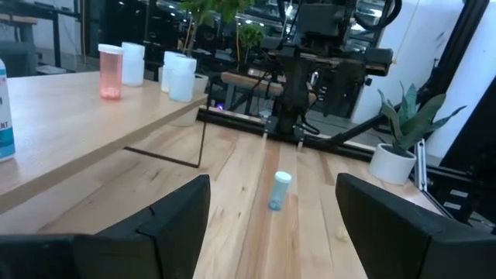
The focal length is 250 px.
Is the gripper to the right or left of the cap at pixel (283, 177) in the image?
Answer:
left
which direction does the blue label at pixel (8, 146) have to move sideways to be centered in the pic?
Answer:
right
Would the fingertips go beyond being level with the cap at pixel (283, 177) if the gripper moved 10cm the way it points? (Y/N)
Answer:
N
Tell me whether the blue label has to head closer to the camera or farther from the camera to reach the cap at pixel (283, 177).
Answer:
farther
